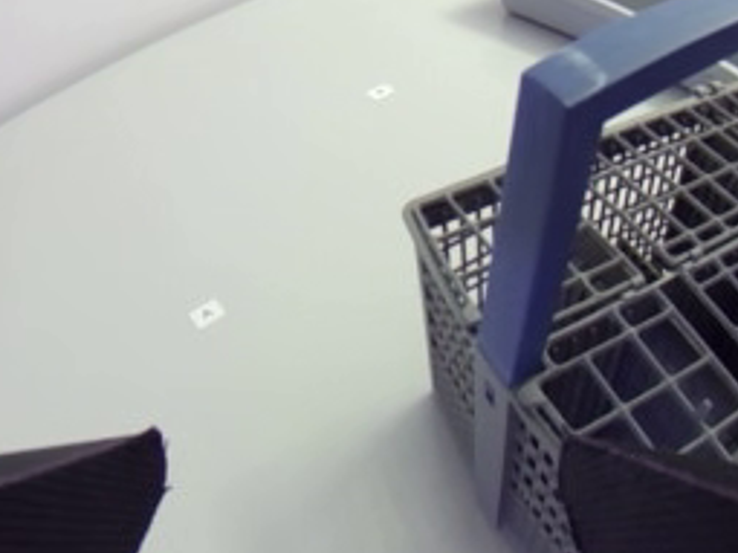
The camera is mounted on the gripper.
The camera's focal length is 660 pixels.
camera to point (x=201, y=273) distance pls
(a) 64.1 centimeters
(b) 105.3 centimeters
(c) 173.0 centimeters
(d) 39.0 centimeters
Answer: (d) 39.0 centimeters
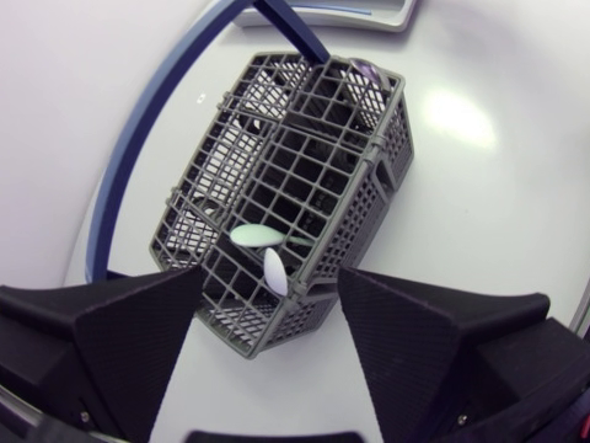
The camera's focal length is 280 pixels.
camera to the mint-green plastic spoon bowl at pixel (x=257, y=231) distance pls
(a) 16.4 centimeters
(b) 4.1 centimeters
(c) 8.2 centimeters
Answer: (a) 16.4 centimeters
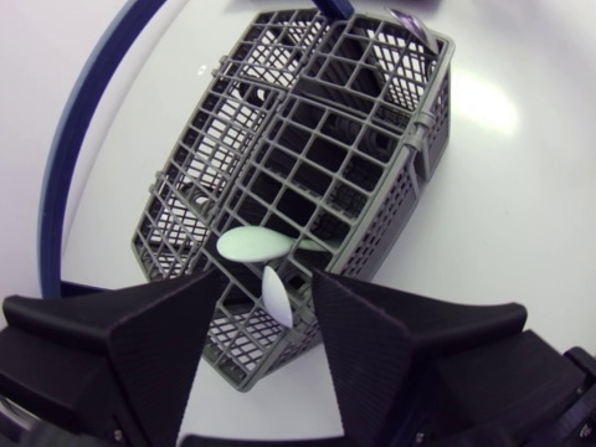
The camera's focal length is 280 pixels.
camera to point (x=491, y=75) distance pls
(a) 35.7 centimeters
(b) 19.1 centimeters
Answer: (b) 19.1 centimeters
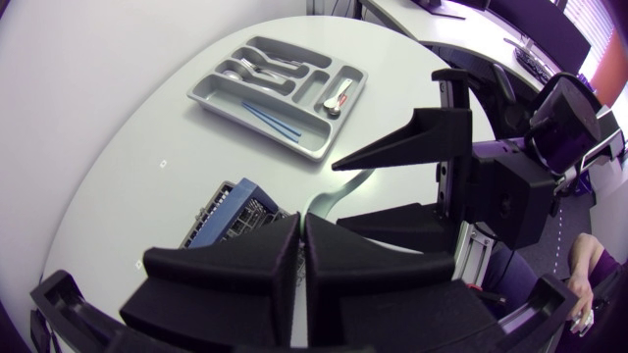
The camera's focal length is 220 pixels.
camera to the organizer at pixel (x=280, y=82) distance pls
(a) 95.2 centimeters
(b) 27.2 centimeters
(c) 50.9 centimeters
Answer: (c) 50.9 centimeters
